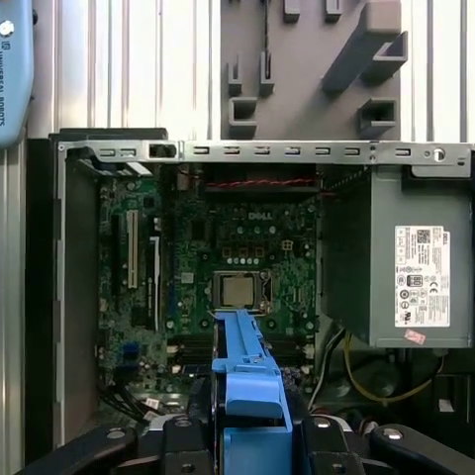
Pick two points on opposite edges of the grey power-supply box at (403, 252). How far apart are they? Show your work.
Physical span ≈ 13.1 cm
Opposite edges: (400, 347), (407, 174)
Span in the image = sqrt((407 - 400)^2 + (347 - 174)^2) = 173 px
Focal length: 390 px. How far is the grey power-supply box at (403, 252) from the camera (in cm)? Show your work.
Depth = focal length * physical span / span in the image = 390 * 13.1 / 173 = 29.5 cm
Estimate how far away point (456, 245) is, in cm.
29.7
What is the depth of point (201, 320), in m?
0.44
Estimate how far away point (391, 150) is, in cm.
28.5
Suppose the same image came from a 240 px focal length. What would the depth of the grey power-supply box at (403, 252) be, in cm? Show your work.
Depth = focal length * physical span / span in the image = 240 * 13.1 / 173 = 18.2 cm
